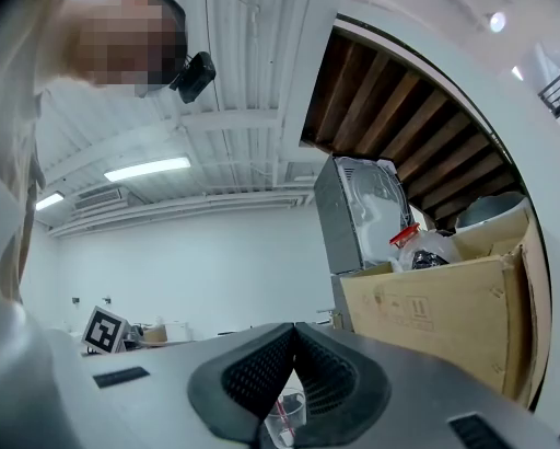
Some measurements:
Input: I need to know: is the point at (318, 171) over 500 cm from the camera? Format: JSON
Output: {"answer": false}
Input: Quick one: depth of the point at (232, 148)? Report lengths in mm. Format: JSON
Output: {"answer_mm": 2129}
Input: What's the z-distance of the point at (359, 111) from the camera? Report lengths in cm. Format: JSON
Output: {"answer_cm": 129.8}
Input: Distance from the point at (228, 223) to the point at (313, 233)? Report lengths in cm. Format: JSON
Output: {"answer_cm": 156.2}
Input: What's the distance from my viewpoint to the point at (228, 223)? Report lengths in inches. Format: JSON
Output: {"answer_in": 115.7}
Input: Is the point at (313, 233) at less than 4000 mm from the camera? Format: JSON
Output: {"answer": true}
